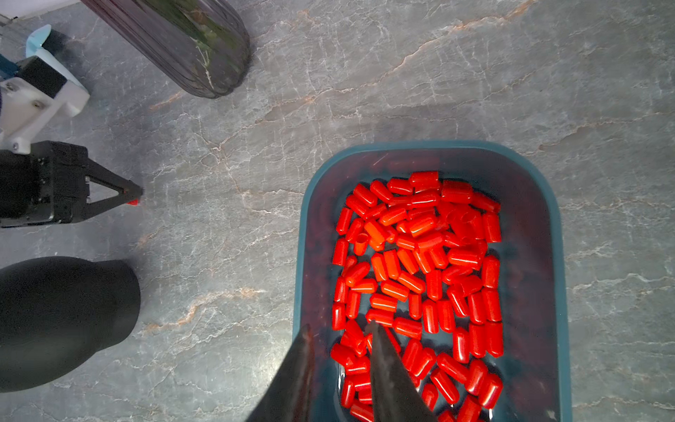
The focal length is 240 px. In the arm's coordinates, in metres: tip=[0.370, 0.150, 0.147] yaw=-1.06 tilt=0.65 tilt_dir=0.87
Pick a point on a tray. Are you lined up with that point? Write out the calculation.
Tray: at (557, 256)
Spot straight below the gripper: (375, 286)
Offset right in the picture ≈ 0.111 m
Offset up in the picture ≈ 0.030 m
Picture right, in the arm's axes = (cos(yaw), sin(yaw)) = (cos(-1.06), sin(-1.06)) = (0.489, -0.872)
Picture up, in the arm's axes = (-sin(yaw), cos(yaw)) = (0.872, 0.489)
Move = offset right * picture right + offset up * picture up = 0.111 * (0.489, -0.872) + 0.030 * (0.872, 0.489) = (0.080, -0.082) m
Target = tip + move = (0.370, 0.150) + (0.080, -0.082) = (0.450, 0.068) m
Distance to move = sqrt(0.080^2 + (-0.082)^2) = 0.115 m
Lined up (within 0.02 m)? 0.115 >= 0.02, so no
